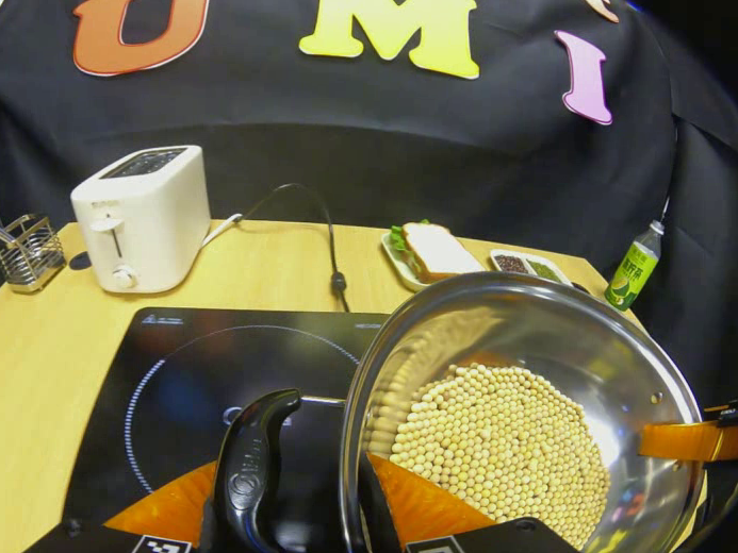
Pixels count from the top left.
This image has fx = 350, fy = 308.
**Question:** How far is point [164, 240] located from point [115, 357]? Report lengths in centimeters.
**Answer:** about 16.4 cm

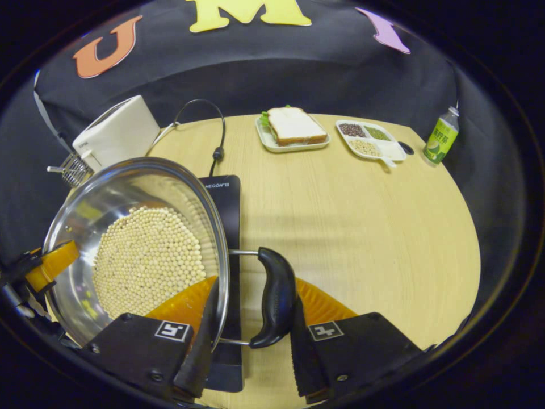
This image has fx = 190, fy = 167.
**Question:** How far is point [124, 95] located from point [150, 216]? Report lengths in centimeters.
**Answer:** about 55.0 cm

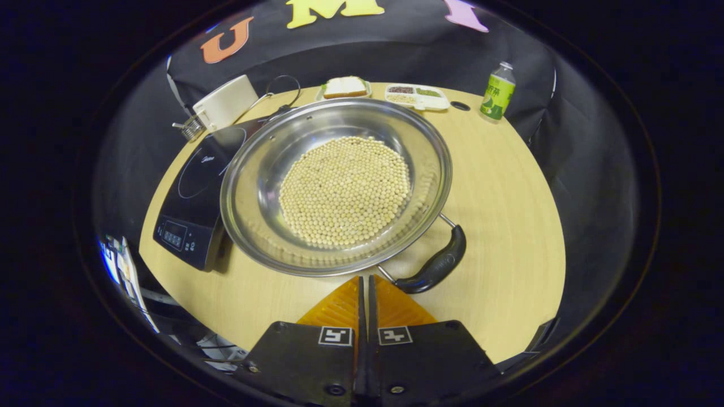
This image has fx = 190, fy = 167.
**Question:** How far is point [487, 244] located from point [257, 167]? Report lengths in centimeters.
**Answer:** about 33.5 cm

